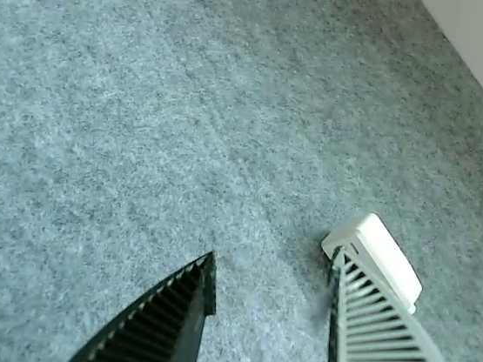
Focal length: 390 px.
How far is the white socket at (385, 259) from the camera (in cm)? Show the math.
Actual span ~ 5.0 cm
Edges: (338, 227), (420, 283)
Span in pixels = sqrt((420 - 338)**2 + (283 - 227)**2) = 99 px
Distance = focal length * actual span / span in pixels = 390 * 5.0 / 99 = 19.7 cm
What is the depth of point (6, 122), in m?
0.179
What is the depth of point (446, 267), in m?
0.255
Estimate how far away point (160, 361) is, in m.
0.088
